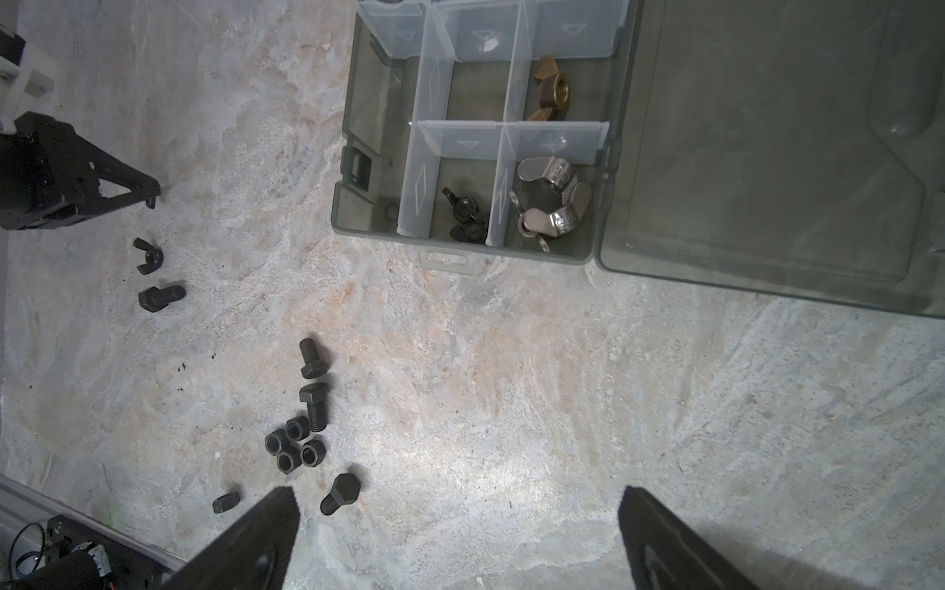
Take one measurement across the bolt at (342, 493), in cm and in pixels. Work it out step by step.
Real span ~ 4.3 cm
Edges: (330, 514), (354, 475)
Span in the image = sqrt((354 - 330)**2 + (514 - 475)**2) = 46 px
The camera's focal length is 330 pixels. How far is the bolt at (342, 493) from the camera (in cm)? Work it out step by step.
Depth = focal length * real span / span in the image = 330 * 4.3 / 46 = 30.8 cm
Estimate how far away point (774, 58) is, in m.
0.221
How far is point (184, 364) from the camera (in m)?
0.385
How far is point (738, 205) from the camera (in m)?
0.228
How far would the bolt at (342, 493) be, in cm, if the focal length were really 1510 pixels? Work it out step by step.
Depth = focal length * real span / span in the image = 1510 * 4.3 / 46 = 141.2 cm
